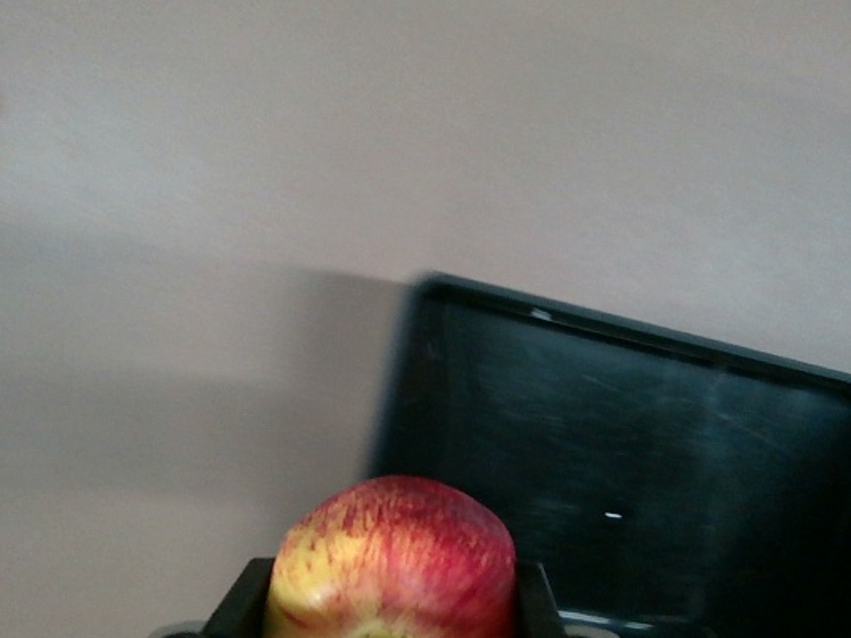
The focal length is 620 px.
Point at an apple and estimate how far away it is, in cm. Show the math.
Location: (388, 618)
Edge pixels: (268, 614), (514, 614)
Size in the image = 514 - 268 = 246 px
Physical size ≈ 5.5 cm
Depth = focal length · physical size / size in the image = 620 · 5.5 / 246 = 13.9 cm
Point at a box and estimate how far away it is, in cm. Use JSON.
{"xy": [667, 451], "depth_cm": 36.8}
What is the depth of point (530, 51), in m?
0.323
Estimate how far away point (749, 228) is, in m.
0.349
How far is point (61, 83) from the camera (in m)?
0.308
